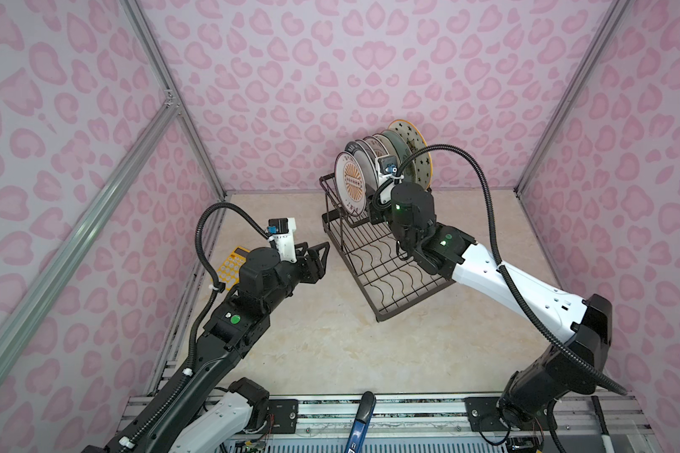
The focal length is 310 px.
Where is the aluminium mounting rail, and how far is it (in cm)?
(399, 422), 74.3 cm
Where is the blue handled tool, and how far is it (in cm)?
(368, 402), 71.8 cm
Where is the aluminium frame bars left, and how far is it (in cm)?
(40, 293), 53.2 cm
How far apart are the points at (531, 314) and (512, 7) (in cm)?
78.1
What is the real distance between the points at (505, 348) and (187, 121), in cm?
115.9
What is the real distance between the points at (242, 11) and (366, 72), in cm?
35.8
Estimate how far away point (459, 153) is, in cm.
52.9
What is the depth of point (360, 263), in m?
1.00
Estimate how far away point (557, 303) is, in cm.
44.8
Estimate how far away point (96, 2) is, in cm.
69.1
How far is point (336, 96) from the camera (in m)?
0.98
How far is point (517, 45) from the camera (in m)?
0.86
